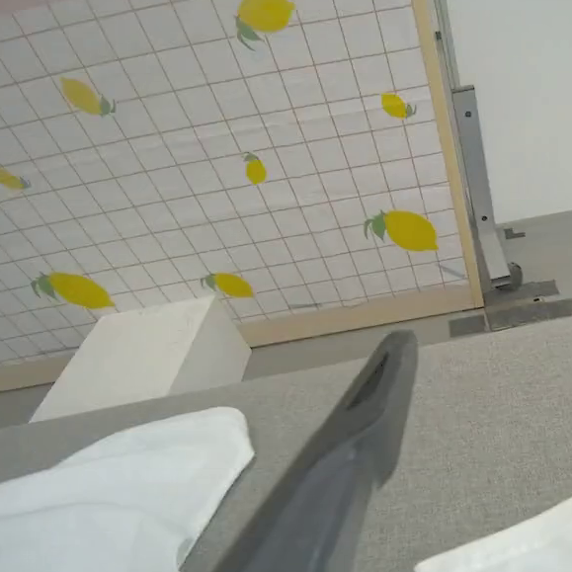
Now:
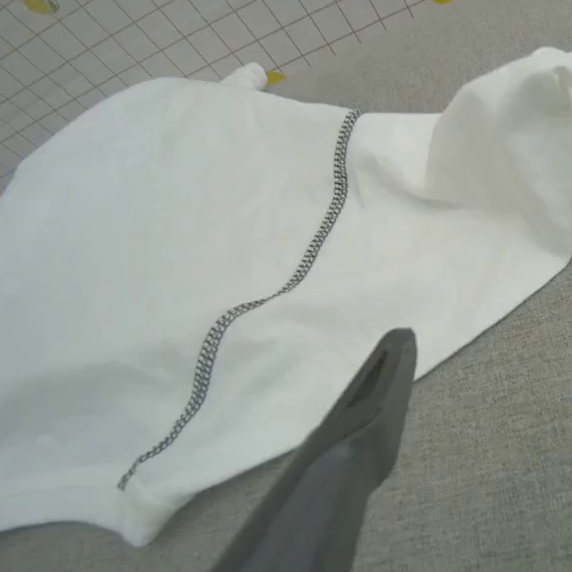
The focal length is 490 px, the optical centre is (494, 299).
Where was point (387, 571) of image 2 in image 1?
out of view
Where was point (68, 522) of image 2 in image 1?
out of view
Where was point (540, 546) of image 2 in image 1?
out of view
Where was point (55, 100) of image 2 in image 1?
out of view
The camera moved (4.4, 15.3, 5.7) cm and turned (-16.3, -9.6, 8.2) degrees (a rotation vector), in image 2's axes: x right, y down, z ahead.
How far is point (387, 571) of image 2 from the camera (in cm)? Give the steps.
In image 1: out of view, so can't triangulate
Depth by eye ≈ 14.4 cm
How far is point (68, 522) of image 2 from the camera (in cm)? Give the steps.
In image 1: out of view, so can't triangulate
Depth by eye ≈ 18.2 cm
